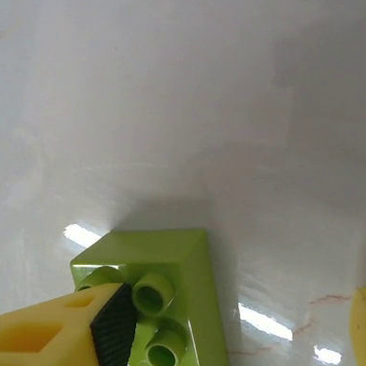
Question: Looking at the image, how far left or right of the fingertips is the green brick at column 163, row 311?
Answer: left by 18 mm

